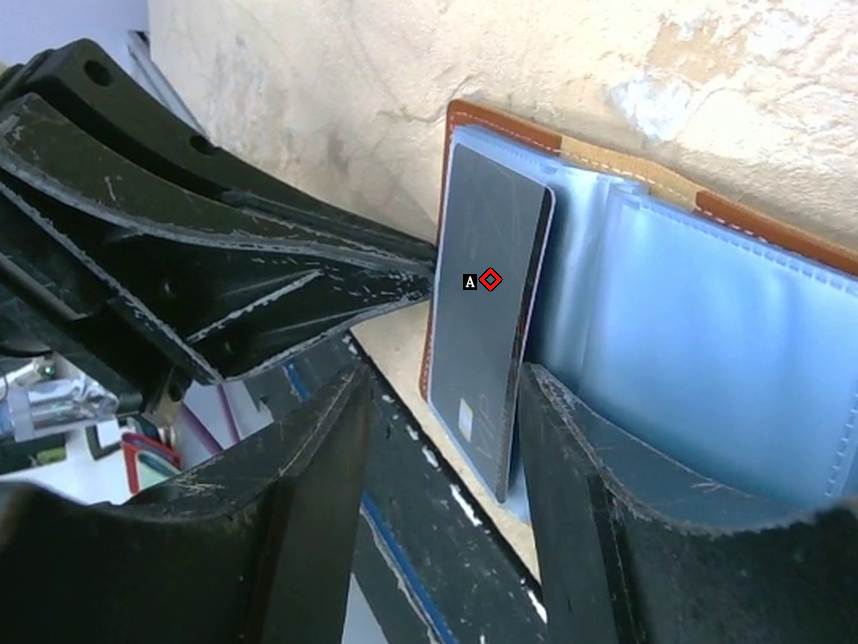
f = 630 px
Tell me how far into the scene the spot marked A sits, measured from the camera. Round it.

about 16cm

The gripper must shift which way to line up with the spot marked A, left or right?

right

